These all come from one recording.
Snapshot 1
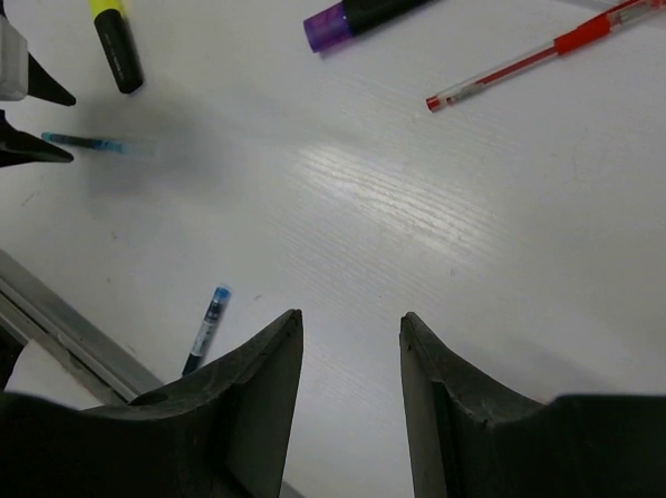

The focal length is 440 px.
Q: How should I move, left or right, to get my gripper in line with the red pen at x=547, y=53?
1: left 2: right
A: 2
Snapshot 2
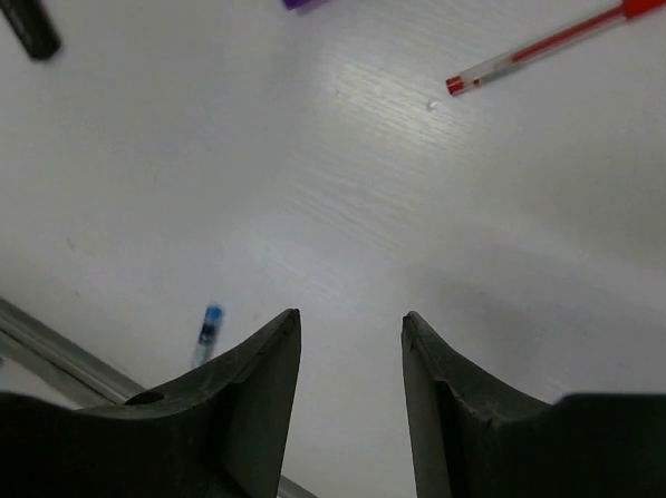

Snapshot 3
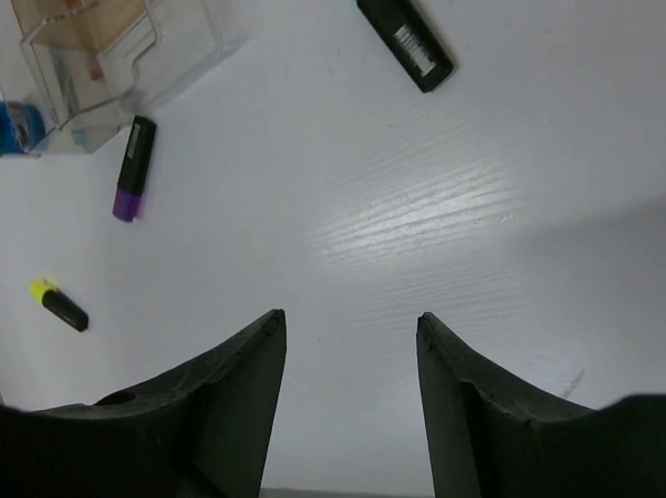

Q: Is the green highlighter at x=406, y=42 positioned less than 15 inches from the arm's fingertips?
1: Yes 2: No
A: 1
